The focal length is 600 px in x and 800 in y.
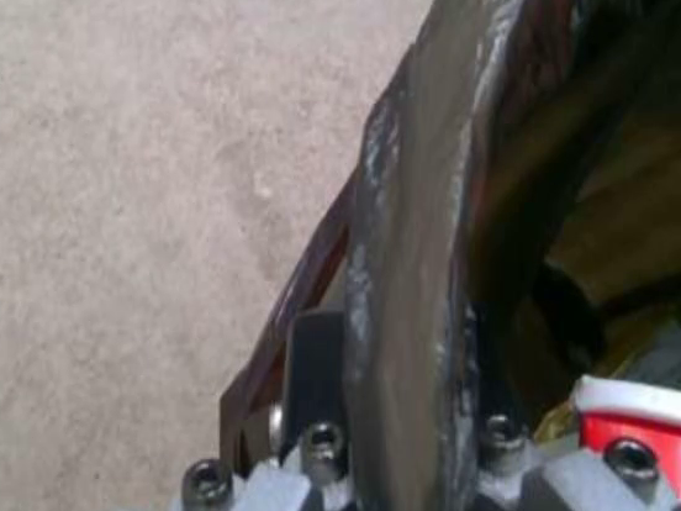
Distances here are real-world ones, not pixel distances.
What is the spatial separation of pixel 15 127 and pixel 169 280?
0.734 feet

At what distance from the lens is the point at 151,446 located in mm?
414

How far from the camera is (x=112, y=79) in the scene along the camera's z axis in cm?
63.4

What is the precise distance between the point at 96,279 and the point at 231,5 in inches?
13.34

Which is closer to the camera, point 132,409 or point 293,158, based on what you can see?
point 132,409

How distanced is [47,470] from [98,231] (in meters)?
0.17

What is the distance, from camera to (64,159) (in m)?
0.56

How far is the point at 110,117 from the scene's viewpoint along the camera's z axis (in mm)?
599

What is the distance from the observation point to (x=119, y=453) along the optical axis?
40.9 centimetres

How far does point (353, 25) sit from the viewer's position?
713mm

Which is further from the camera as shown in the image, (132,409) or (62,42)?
(62,42)

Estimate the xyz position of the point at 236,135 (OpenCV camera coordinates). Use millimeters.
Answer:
(-102, -88, 597)

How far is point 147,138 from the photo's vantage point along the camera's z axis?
1.925ft

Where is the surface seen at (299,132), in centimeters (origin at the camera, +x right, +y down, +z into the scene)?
(-4.1, -9.1, 60.5)

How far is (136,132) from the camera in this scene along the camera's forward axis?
1.936 ft

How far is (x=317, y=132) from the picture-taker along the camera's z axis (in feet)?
1.99

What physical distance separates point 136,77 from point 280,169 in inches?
7.40

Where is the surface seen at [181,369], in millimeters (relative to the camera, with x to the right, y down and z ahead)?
(-118, 64, 450)

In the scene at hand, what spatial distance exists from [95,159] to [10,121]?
0.10 metres

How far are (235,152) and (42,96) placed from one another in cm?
20.8
